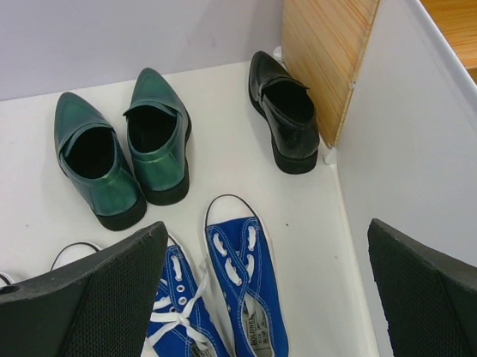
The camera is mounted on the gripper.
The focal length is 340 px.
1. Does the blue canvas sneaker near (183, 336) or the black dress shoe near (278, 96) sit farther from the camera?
The black dress shoe.
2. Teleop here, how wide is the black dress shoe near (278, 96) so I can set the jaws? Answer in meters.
0.082 m.
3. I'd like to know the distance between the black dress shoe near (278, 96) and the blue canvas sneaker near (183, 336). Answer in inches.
15.6 in.
